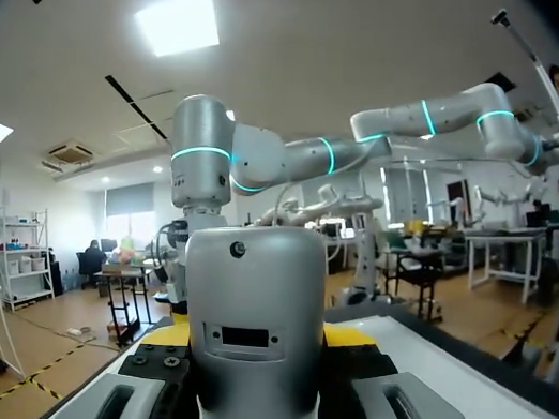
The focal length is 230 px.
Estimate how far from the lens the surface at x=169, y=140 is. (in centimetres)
337.7 cm

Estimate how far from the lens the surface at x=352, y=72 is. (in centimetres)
212.2 cm

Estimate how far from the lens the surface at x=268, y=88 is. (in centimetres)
241.1 cm

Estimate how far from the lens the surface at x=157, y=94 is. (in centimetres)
209.7 cm

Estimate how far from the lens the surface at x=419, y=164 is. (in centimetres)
430.2 cm

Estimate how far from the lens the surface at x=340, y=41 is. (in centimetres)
164.6 cm

